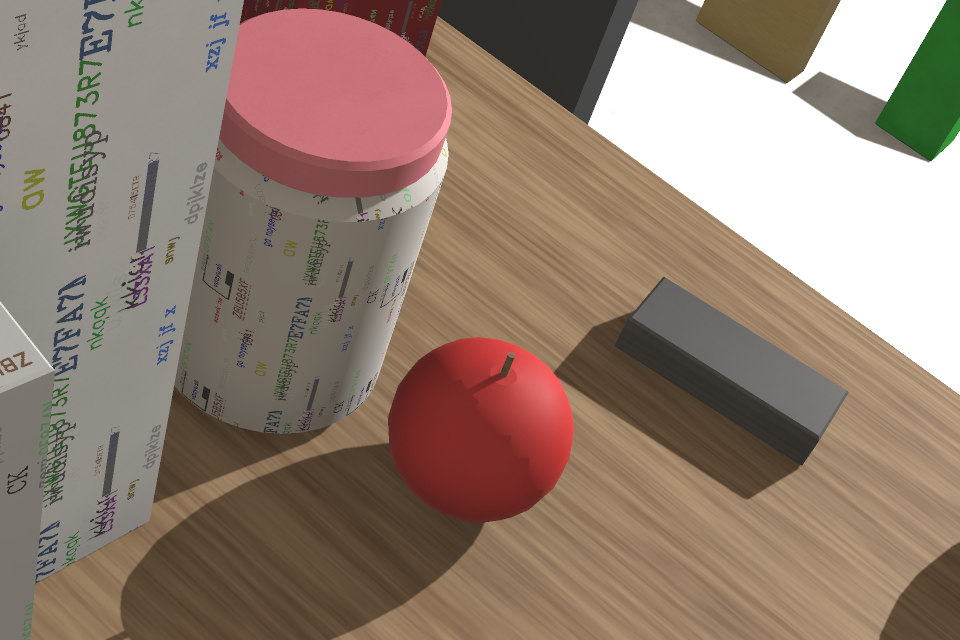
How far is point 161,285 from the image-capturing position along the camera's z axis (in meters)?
0.409

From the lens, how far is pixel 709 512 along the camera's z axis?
0.568 meters

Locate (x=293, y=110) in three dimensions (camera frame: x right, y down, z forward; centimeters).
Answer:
(-5.6, -6.3, 45.7)

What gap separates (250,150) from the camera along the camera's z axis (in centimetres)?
45.0

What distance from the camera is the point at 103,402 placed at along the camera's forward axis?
429mm

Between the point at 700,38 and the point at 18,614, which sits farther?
the point at 700,38

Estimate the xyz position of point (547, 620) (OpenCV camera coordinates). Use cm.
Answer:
(2.3, 10.3, 51.6)

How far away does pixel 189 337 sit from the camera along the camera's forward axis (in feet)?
1.684

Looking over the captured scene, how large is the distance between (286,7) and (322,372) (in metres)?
0.192

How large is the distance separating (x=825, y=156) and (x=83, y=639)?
174.9 centimetres

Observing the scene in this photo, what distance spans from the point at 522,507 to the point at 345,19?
0.568 feet

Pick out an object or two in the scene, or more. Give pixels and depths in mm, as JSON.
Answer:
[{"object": "block", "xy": [731, 370], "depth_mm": 596}]

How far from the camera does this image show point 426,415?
50.1cm

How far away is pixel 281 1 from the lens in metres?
0.635

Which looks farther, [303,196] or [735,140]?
[735,140]

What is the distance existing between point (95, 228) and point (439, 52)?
14.56 inches

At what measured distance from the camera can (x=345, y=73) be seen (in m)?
0.475

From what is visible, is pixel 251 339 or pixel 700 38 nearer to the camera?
pixel 251 339
